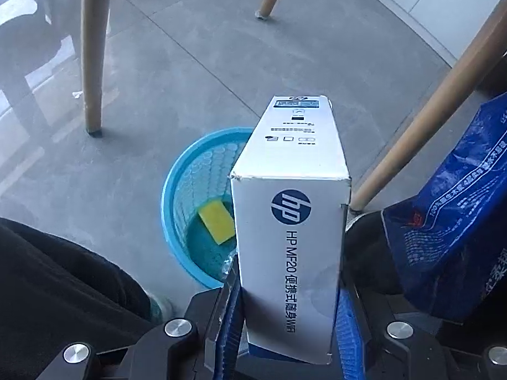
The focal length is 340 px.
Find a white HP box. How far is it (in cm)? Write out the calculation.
Position in the image: (291, 227)
Opposite edges: (237, 230), (343, 230)
Apparent size = 343 - 237 = 106 px
True size ≈ 2.9 cm
Depth = focal length · true size / apparent size = 340 · 2.9 / 106 = 9.3 cm
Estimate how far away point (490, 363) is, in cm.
6.1
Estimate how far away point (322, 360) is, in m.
0.113
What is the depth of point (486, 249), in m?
0.183
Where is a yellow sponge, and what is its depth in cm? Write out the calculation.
Position in the image: (215, 221)
Opposite edges: (206, 202), (229, 239)
Apparent size = √((229 - 206)² + (239 - 202)²) = 44 px
True size ≈ 9.3 cm
Depth = focal length · true size / apparent size = 340 · 9.3 / 44 = 71.9 cm
